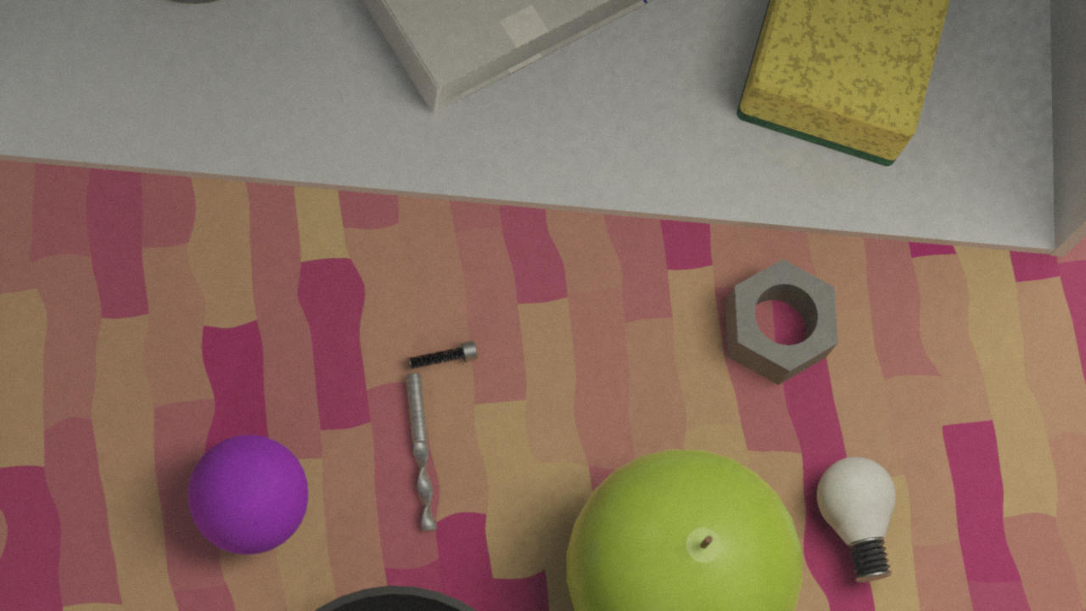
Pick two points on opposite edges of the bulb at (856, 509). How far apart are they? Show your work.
Real size ≈ 4.5 cm
Edge pixels: (856, 456), (856, 580)
Size in pixels = 580 - 456 = 124 px
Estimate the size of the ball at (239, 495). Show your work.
Real size ≈ 4.2 cm
Edge pixels: (188, 499), (307, 490)
Size in pixels = √((307 - 188)² + (499 - 490)²) = 119 px
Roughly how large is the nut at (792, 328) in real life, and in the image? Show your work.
Real size ≈ 4.4 cm
Edge pixels: (729, 293), (831, 350)
Size in pixels = √((831 - 729)² + (350 - 293)²) = 117 px
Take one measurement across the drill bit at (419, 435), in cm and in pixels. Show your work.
Real size ≈ 5.9 cm
Edge pixels: (413, 373), (429, 530)
Size in pixels = √((429 - 413)² + (530 - 373)²) = 158 px
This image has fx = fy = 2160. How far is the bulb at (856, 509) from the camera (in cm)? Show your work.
Depth = focal length · real size / size in pixels = 2160 · 4.5 / 124 = 78.4 cm
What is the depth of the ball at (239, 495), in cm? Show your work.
Depth = focal length · real size / size in pixels = 2160 · 4.2 / 119 = 76.2 cm
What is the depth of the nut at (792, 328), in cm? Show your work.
Depth = focal length · real size / size in pixels = 2160 · 4.4 / 117 = 81.2 cm
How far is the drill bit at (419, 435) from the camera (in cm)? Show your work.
Depth = focal length · real size / size in pixels = 2160 · 5.9 / 158 = 80.7 cm
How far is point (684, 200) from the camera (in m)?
0.844
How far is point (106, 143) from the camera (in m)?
0.825
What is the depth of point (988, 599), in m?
0.814
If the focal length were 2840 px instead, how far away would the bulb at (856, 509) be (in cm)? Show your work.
Depth = focal length · real size / size in pixels = 2840 · 4.5 / 124 = 103.1 cm
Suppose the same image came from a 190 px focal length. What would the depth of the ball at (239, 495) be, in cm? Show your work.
Depth = focal length · real size / size in pixels = 190 · 4.2 / 119 = 6.7 cm
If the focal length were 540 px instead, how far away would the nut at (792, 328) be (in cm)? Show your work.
Depth = focal length · real size / size in pixels = 540 · 4.4 / 117 = 20.3 cm
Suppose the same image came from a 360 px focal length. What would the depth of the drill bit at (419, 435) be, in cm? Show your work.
Depth = focal length · real size / size in pixels = 360 · 5.9 / 158 = 13.4 cm
